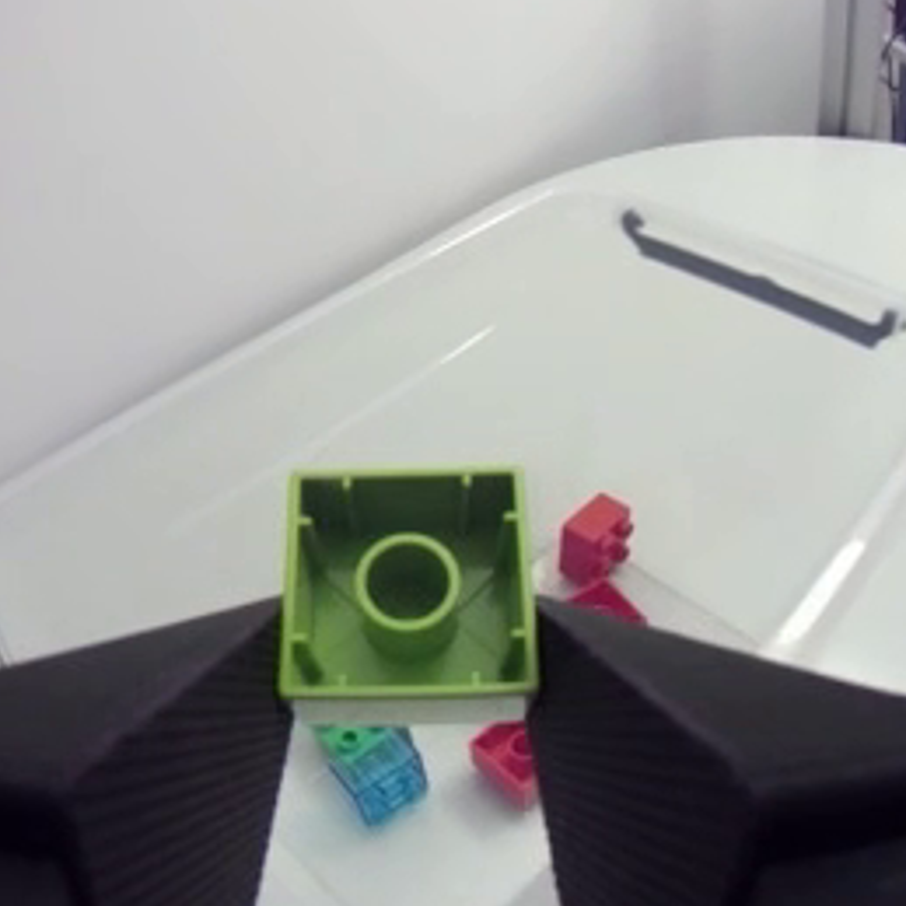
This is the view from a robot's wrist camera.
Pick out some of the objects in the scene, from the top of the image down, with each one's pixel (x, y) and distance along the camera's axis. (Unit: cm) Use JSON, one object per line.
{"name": "red toy block", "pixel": [596, 536], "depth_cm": 35.2}
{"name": "red toy block", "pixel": [501, 753], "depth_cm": 29.0}
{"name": "blue toy block", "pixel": [383, 774], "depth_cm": 28.1}

